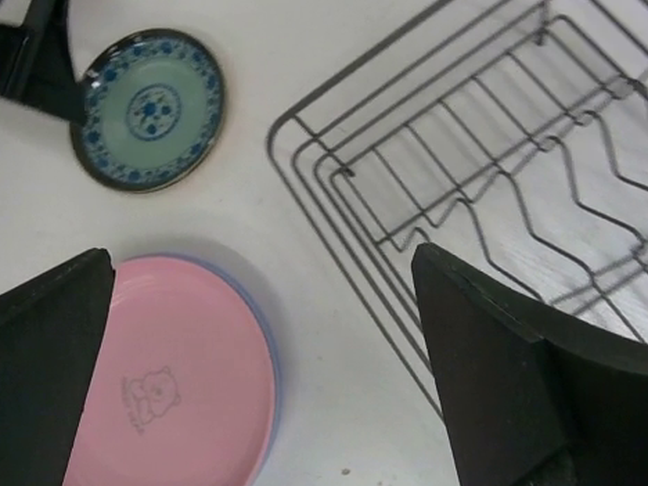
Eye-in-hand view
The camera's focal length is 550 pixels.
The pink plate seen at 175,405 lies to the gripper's left.
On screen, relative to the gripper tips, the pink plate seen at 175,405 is lower.
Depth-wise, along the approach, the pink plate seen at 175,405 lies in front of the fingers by 5.5 cm.
